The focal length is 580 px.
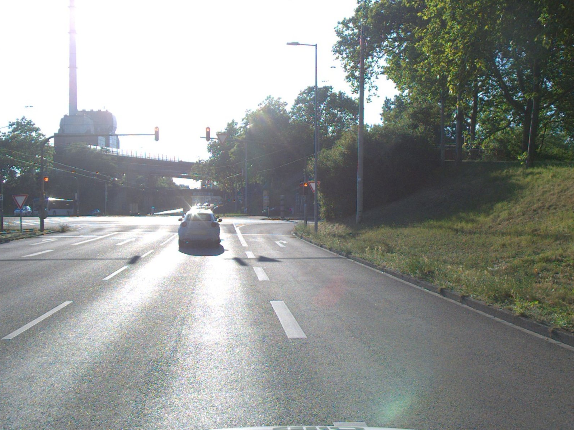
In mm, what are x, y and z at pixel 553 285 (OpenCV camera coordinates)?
(5176, 1297, 11241)

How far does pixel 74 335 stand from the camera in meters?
6.95

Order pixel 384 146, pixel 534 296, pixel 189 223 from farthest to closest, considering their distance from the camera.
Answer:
1. pixel 384 146
2. pixel 189 223
3. pixel 534 296

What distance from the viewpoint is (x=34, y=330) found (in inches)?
289

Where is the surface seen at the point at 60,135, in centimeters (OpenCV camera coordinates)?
(-1323, -445, 3392)

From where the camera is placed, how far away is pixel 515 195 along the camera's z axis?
24.8 meters

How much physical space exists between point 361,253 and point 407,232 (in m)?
5.33

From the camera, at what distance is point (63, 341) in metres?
6.73

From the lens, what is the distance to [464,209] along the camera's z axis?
2628cm

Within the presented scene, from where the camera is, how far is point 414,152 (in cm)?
3806

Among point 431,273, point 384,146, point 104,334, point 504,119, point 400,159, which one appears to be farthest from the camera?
point 504,119

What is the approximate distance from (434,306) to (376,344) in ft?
10.5

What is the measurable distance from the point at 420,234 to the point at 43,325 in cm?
1740

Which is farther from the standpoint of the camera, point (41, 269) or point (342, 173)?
point (342, 173)

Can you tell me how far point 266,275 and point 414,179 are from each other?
2597cm

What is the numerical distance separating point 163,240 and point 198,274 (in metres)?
14.1

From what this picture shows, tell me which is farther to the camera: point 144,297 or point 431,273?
point 431,273

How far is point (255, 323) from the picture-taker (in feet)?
26.3

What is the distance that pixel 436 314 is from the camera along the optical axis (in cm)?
902

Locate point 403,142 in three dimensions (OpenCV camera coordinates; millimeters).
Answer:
(7661, -4535, 37939)

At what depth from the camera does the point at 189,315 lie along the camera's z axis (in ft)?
28.1

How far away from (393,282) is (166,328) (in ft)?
22.3
